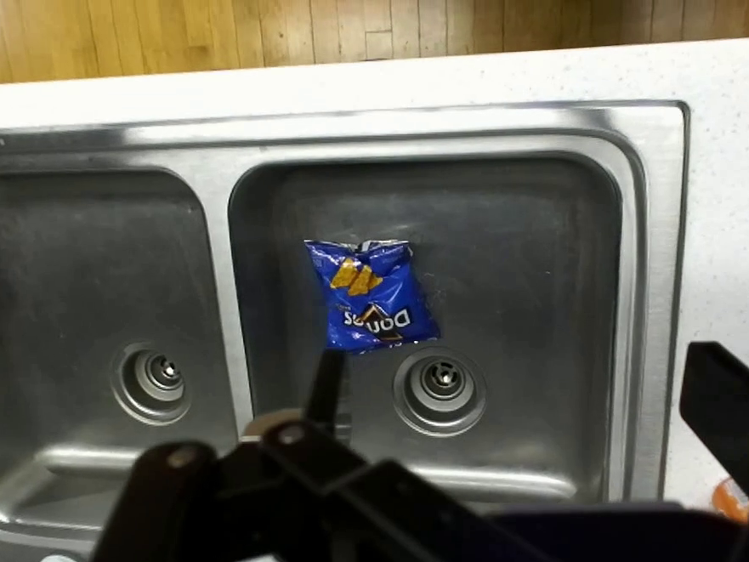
How wide is the blue chip bag near (377, 309), so I know how far to open the claw? Round it.
=> Something like 10cm.
Along the viewing direction, how far away is the drain near (437, 379)? Round it.
=> That's 79cm.
